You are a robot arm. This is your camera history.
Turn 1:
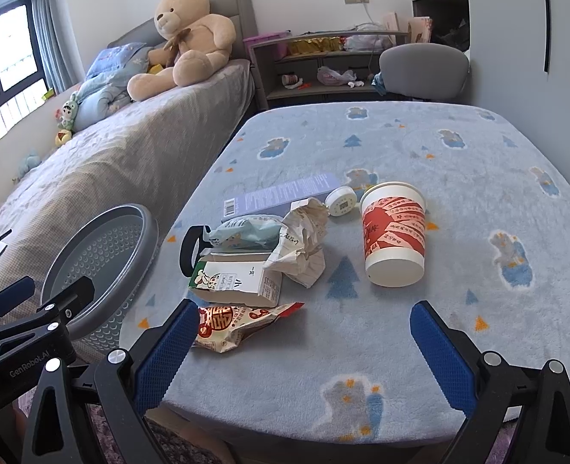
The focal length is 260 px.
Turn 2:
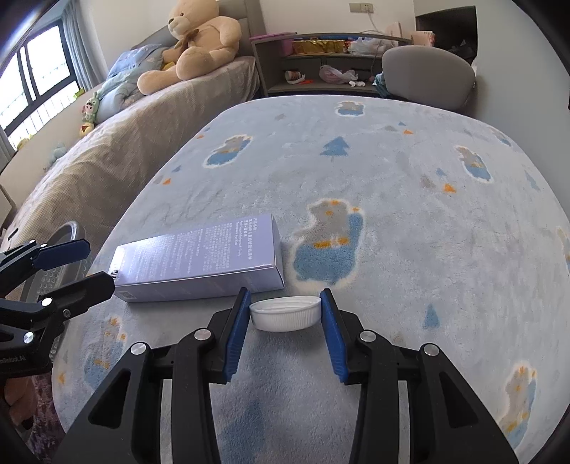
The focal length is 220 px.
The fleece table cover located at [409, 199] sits 17.9 centimeters from the camera.
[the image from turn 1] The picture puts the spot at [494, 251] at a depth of 22.7 centimeters.
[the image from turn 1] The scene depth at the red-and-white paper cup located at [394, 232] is 20.9 centimeters.
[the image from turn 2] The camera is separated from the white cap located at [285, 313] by 9.8 centimeters.
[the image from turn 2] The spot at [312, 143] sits 26.1 centimeters from the camera.
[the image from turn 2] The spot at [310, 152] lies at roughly 24.9 centimeters from the camera.
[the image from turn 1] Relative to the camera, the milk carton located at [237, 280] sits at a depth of 24.7 centimeters.
